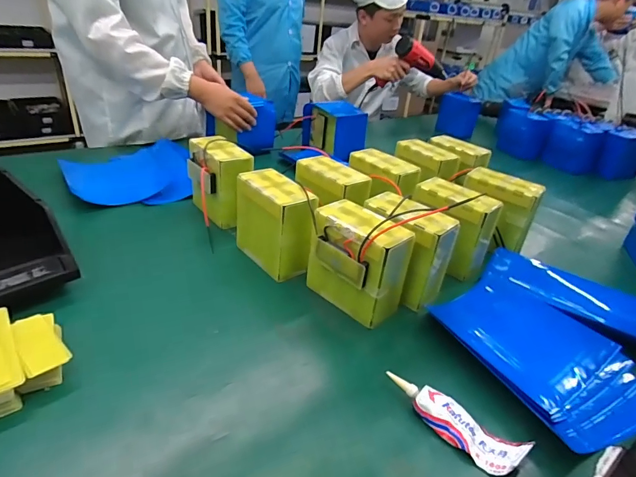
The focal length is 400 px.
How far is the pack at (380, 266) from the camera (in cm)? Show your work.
Endpoints: (369, 209), (344, 312)
Real size: about 16.3 cm
Size in pixels = sqrt((369 - 344)^2 + (312 - 209)^2) = 106 px
Depth = focal length * real size / size in pixels = 400 * 16.3 / 106 = 61.5 cm
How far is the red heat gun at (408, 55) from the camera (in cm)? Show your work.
Endpoints: (375, 78), (445, 78)
Real size: about 26.0 cm
Size in pixels = 445 - 375 = 70 px
Depth = focal length * real size / size in pixels = 400 * 26.0 / 70 = 148.6 cm
